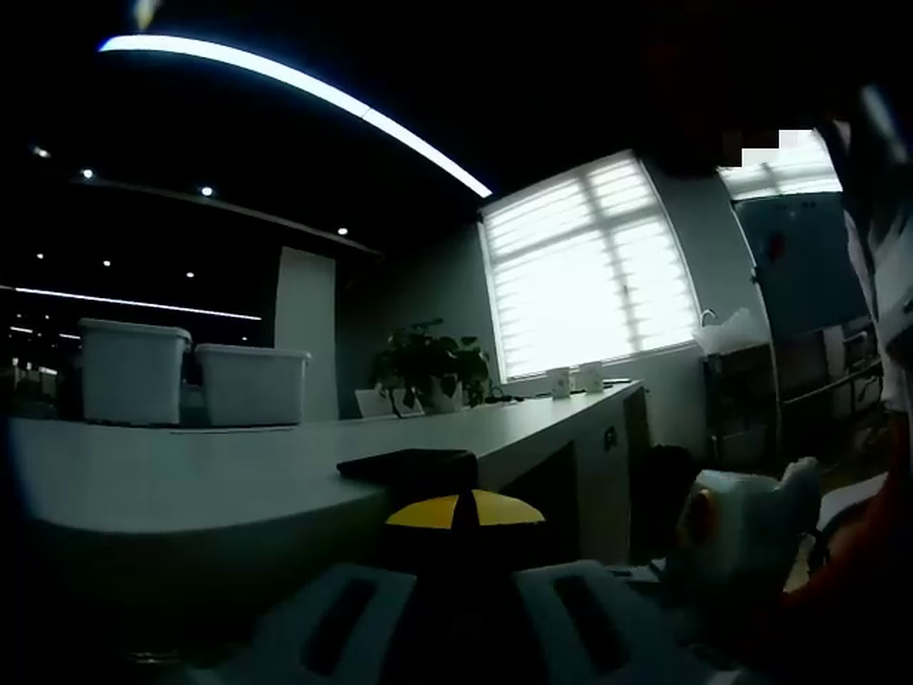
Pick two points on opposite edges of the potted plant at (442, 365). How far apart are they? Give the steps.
True span ≈ 39.5 cm
Edges: (373, 370), (487, 362)
Span in pixels = √((487 − 373)² + (370 − 362)²) = 114 px
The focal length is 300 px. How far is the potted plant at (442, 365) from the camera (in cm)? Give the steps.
Depth = focal length × true span ÷ span in pixels = 300 × 39.5 ÷ 114 = 103.9 cm
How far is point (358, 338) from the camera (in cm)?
418.6
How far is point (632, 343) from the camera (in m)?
2.017
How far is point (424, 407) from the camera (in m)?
1.027
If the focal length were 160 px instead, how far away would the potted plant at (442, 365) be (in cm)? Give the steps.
Depth = focal length × true span ÷ span in pixels = 160 × 39.5 ÷ 114 = 55.4 cm
